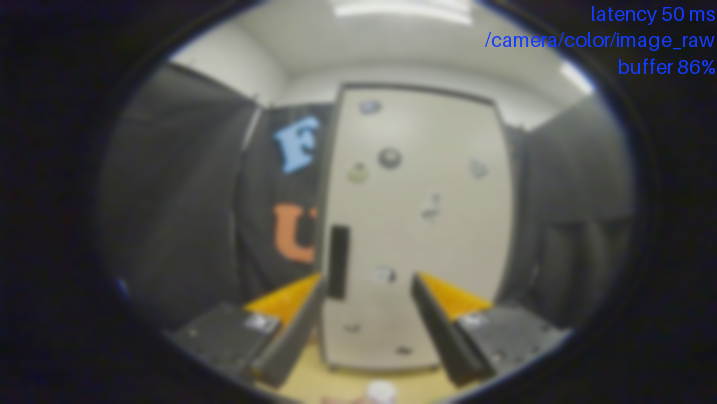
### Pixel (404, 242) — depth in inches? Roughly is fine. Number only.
12

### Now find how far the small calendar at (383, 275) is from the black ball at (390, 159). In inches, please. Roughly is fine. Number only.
9

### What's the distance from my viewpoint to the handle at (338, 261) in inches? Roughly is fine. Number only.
12

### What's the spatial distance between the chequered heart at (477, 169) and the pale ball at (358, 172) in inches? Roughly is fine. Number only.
9

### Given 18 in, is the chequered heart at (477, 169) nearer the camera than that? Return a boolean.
true

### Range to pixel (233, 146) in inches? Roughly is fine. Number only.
35

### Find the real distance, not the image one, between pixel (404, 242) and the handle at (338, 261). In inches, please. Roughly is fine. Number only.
5

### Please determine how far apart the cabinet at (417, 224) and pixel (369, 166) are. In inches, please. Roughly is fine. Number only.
6

